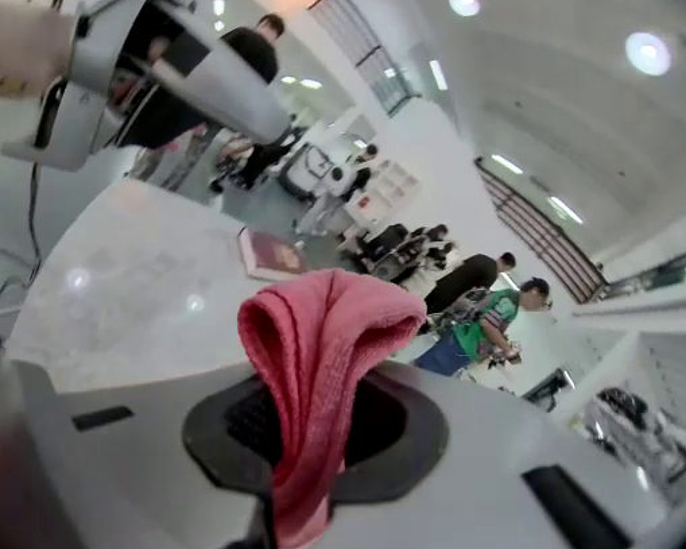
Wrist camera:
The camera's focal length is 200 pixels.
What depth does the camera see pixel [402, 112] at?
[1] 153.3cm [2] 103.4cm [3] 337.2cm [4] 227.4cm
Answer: 3
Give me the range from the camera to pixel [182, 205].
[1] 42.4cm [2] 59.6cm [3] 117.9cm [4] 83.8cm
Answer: 1
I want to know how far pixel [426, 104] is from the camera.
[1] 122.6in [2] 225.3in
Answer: 1
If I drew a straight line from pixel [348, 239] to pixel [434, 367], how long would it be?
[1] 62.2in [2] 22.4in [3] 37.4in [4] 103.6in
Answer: 4
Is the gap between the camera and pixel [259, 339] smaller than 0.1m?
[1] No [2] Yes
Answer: 2
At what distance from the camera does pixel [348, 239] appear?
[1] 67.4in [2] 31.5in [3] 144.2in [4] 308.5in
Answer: 3
